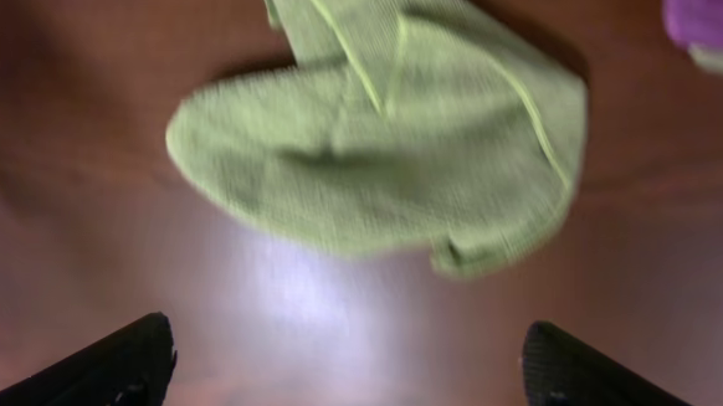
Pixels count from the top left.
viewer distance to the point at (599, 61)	25.6cm
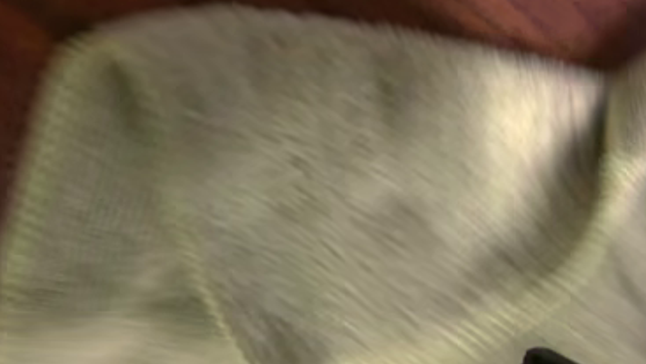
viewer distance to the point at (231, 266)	13.9cm
